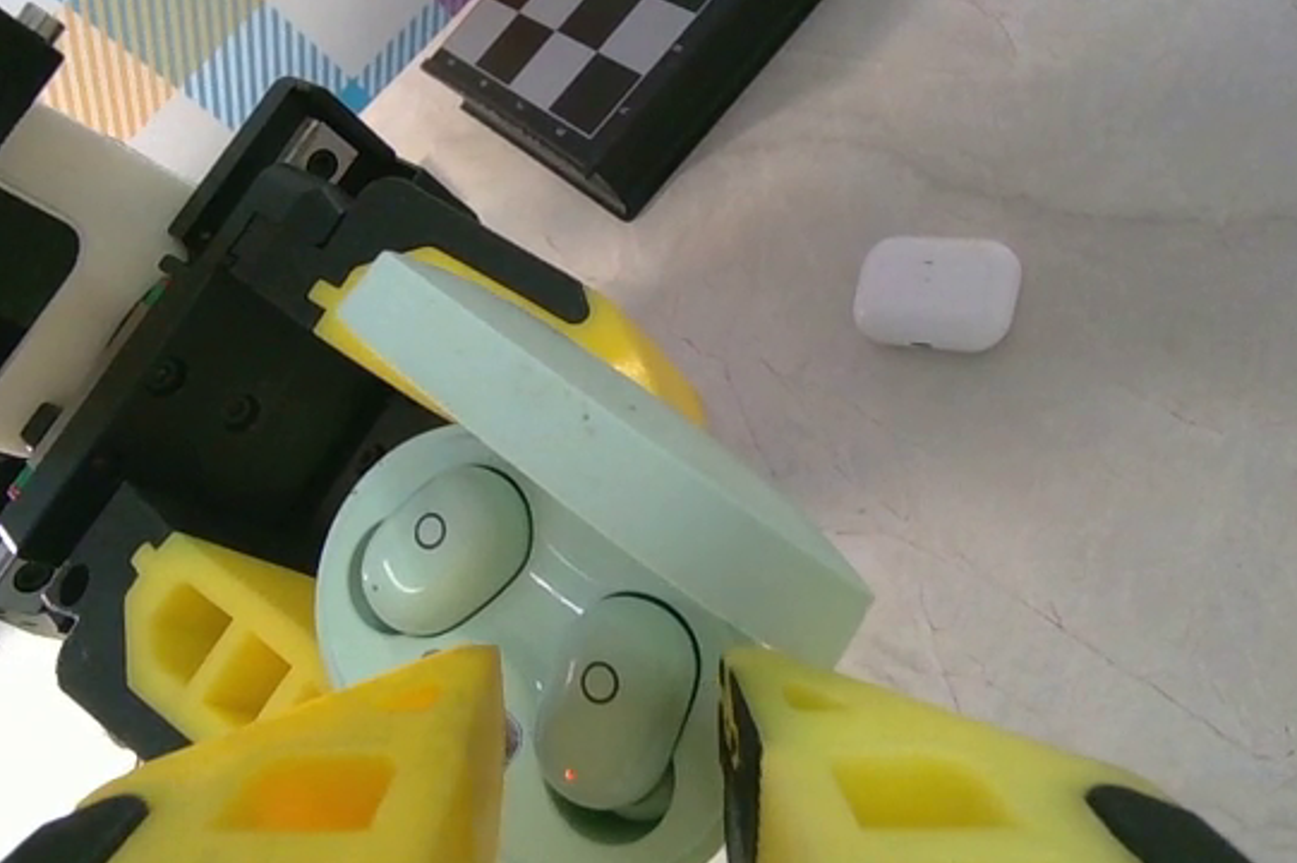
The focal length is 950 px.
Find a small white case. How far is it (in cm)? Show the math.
Pixel: (938, 291)
Endpoints: (857, 283), (1017, 300)
Apparent size = sqrt((1017 - 857)^2 + (300 - 283)^2) = 161 px
Physical size ≈ 5.9 cm
Depth = focal length * physical size / apparent size = 950 * 5.9 / 161 = 34.8 cm
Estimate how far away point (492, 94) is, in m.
0.515
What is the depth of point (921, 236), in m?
0.389
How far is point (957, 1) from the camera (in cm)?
43.3
